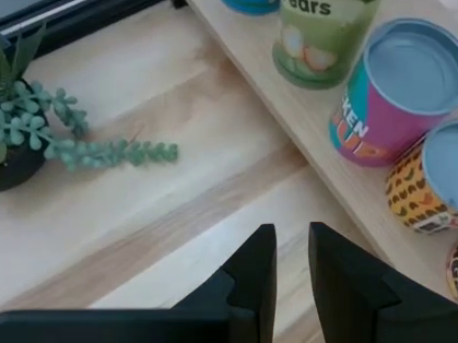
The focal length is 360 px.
State the gripper-frame displacement from the fingertips to the blue-topped can @ column 259, row 0. (in inches) Leave out the unit. Positive means right and up and forward. -0.4, 3.7, 9.3
What left-right shift would put the TCP in line with the short can @ column 456, row 179, in inches? Leave out the unit. Use signs: + is right. 4.3
Project the fingertip-to-short can @ column 456, row 179 vector onto the approach axis: how long is it, in inches? Leave out the unit. 4.1
